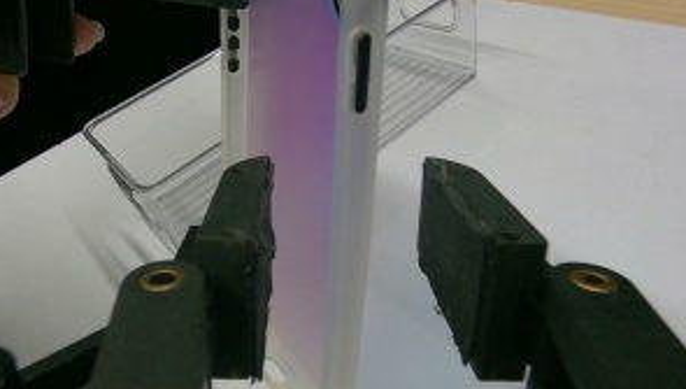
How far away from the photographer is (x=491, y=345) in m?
0.076

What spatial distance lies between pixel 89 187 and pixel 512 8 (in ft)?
1.253

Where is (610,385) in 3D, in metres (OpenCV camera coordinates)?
(0.026, 0.018, 0.052)

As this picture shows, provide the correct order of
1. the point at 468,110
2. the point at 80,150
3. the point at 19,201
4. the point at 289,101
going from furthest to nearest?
1. the point at 80,150
2. the point at 19,201
3. the point at 468,110
4. the point at 289,101

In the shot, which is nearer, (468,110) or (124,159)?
(468,110)

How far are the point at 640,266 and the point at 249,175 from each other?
214 mm

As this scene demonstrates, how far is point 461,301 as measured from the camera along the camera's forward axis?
3.18 inches

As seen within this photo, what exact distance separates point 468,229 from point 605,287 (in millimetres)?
19

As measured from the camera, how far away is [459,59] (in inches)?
14.99

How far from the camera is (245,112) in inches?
6.57

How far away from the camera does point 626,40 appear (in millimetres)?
372

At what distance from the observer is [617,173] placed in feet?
0.928

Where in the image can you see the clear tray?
(417,64)

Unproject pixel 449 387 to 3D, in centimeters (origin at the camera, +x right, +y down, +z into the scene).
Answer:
(4.3, 7.9, 21.5)

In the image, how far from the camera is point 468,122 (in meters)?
0.340

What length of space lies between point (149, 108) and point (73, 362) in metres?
0.410

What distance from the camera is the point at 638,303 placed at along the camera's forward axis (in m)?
0.065

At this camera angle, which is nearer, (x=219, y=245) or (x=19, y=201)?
(x=219, y=245)
